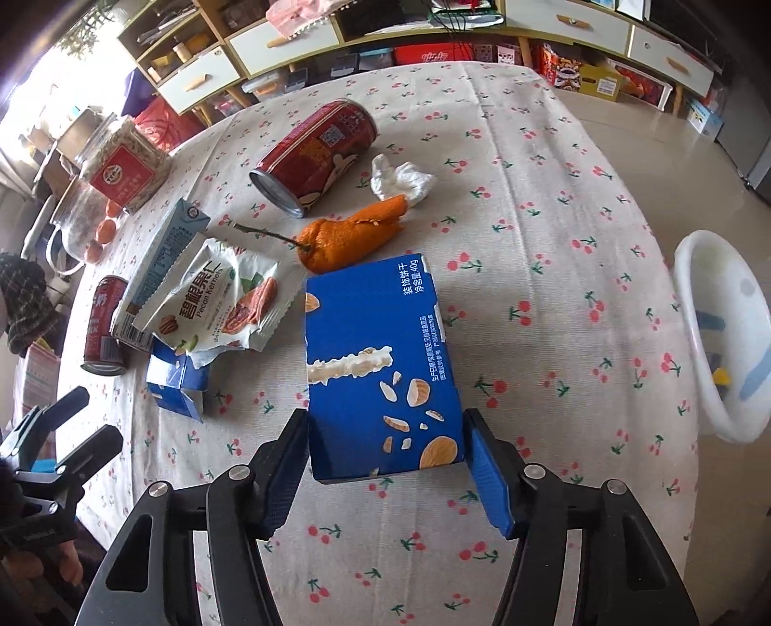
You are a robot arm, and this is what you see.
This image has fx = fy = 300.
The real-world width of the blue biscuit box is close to 5 cm.
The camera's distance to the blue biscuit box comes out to 11 cm.
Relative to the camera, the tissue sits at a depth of 16 cm.
